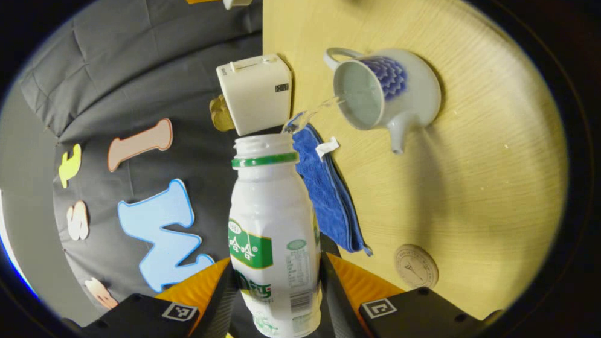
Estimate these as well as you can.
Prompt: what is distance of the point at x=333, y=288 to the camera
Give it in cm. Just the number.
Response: 8.8

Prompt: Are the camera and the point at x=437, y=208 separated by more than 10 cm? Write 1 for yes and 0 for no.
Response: 1

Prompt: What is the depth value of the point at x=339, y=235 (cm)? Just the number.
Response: 41.6

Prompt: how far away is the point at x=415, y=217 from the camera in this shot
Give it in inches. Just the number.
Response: 8.4

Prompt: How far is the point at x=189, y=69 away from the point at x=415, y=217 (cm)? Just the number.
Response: 80.5

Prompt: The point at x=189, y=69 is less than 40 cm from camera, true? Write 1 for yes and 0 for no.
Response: 0

